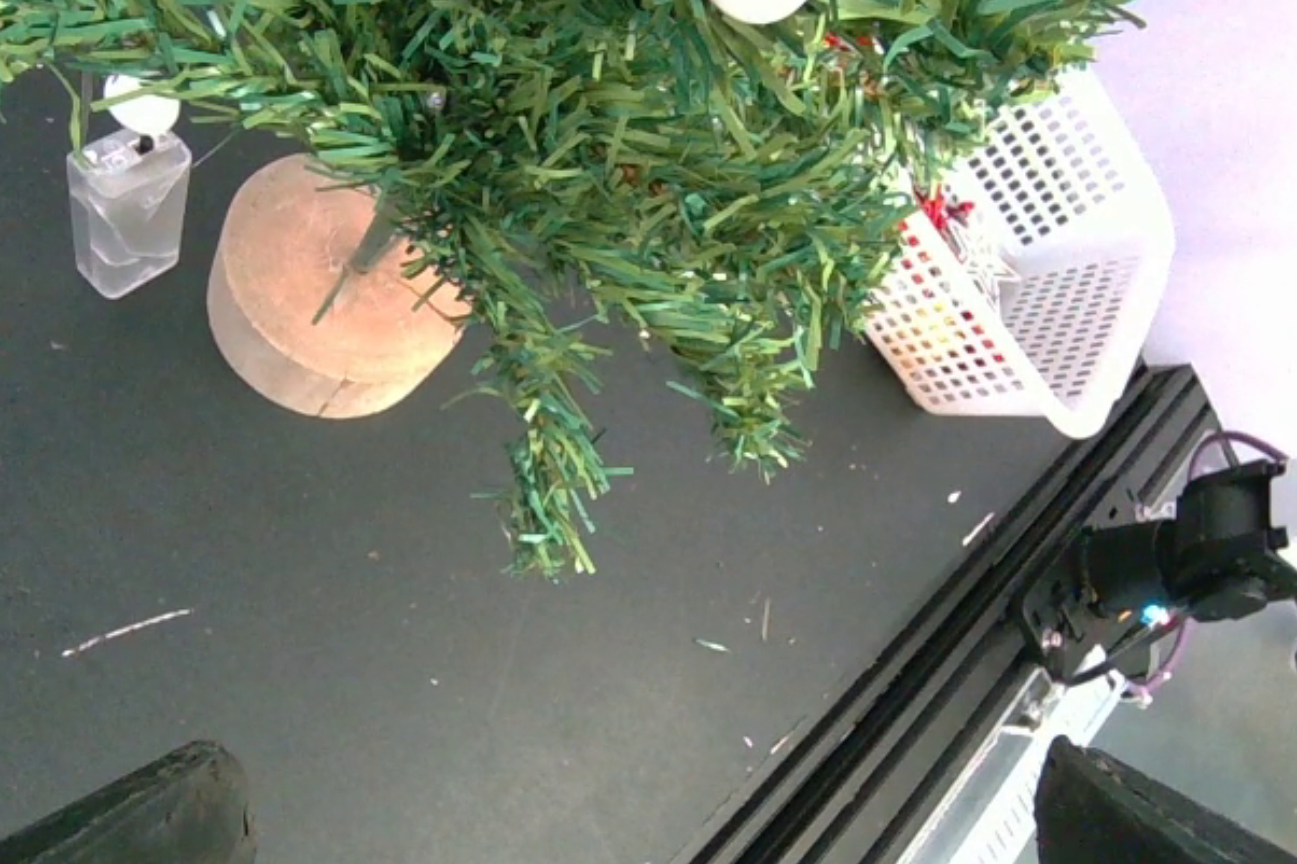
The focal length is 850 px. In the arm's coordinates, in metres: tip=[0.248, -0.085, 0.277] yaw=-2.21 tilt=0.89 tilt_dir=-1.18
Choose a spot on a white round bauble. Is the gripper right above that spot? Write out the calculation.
White round bauble: pixel (149, 115)
Spot straight below the gripper: (264, 756)
Error right in the picture: about -0.067 m
Error up in the picture: about 0.147 m
Picture right, in the arm's axes = (cos(yaw), sin(yaw)) = (cos(-2.21), sin(-2.21)) = (-0.597, -0.803)
Picture up, in the arm's axes = (-sin(yaw), cos(yaw)) = (0.803, -0.597)
Move = error right * picture right + error up * picture up = -0.067 * (-0.597, -0.803) + 0.147 * (0.803, -0.597) = (0.158, -0.034) m
New position = tip + move = (0.248, -0.085) + (0.158, -0.034) = (0.406, -0.119) m
Distance to move = sqrt(0.158^2 + (-0.034)^2) = 0.162 m
Lined up (within 0.02 m)? 0.162 >= 0.02, so no
